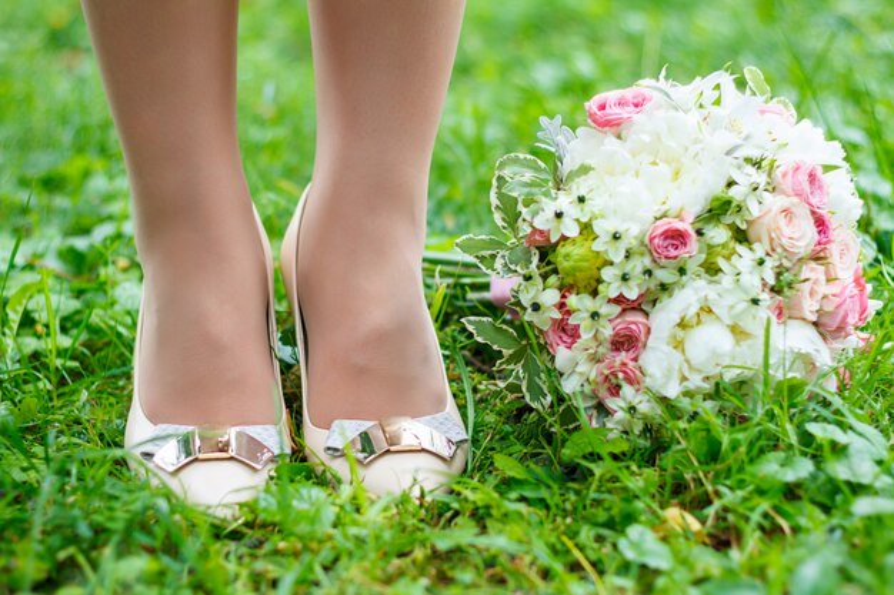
approx. length of the silver bow on shoe at 212,445:
3 in
the silver bow on shoe at 212,445 z-depth:
33 in
the bridal bouquet width estimate:
8 in
